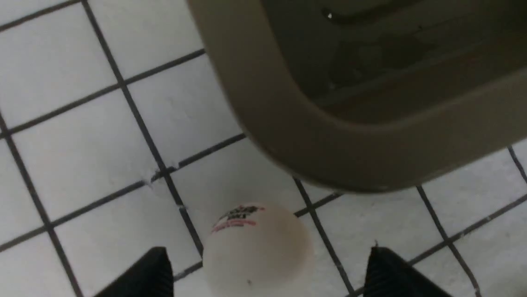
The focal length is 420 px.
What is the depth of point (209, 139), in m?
0.17
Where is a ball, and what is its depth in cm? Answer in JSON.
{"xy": [258, 247], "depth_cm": 13.7}
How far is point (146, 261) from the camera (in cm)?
10.2
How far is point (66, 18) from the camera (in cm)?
17.4
